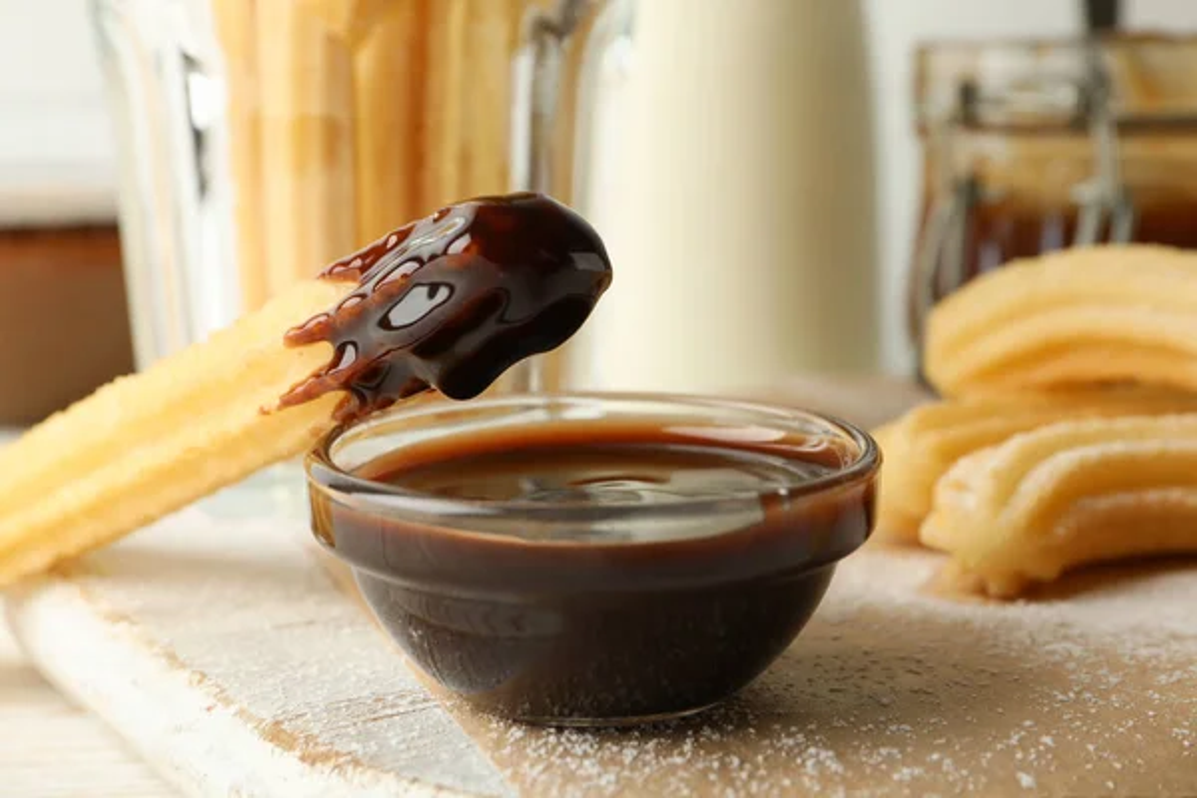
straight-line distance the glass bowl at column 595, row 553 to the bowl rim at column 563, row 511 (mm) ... 8
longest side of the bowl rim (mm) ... 91
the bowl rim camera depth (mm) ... 344
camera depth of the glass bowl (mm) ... 345
